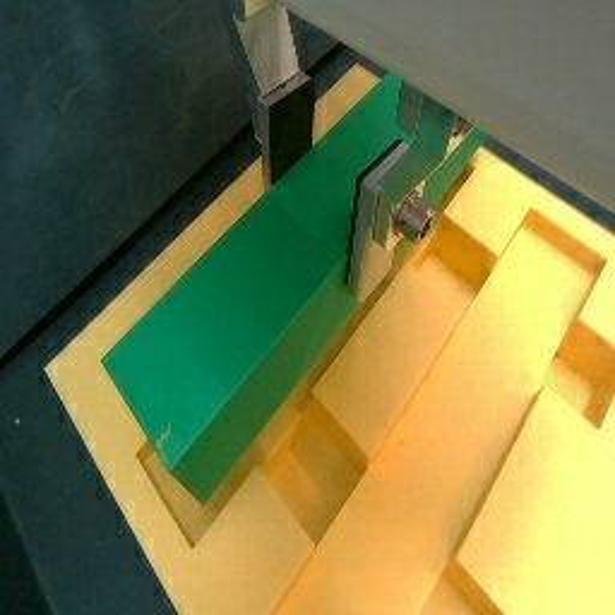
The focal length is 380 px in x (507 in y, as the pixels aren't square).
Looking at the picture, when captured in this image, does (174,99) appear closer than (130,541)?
No

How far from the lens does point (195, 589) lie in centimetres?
13.8

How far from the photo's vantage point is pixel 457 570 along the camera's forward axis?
141 mm

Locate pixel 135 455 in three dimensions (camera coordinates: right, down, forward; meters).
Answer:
(-0.070, 0.046, 0.159)

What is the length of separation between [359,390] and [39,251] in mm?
216

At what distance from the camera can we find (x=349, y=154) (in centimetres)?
14.7

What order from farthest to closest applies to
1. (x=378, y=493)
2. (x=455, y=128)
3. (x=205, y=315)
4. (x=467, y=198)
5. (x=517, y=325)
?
(x=467, y=198)
(x=517, y=325)
(x=378, y=493)
(x=205, y=315)
(x=455, y=128)

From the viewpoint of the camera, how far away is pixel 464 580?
0.459 feet

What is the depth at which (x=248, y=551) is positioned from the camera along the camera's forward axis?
14.2cm

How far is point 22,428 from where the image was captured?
0.223 m

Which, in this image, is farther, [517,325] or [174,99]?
[174,99]

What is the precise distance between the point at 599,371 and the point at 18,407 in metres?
0.319

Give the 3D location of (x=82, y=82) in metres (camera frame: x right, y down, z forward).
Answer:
(-0.143, -0.112, 0.245)

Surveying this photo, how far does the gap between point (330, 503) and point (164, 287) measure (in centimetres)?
11.3

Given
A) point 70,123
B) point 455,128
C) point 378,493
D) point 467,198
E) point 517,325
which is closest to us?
point 455,128

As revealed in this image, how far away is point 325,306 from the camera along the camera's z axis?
0.132 m

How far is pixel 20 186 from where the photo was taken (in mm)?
233

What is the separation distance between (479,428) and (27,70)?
0.296 m

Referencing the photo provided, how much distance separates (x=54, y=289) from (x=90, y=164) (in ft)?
0.220

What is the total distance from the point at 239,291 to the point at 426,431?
0.097 metres

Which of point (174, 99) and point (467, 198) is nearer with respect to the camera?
point (467, 198)

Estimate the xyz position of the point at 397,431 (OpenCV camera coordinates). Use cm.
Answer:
(4.3, 4.0, 16.5)

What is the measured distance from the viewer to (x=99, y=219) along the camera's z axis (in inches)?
10.13
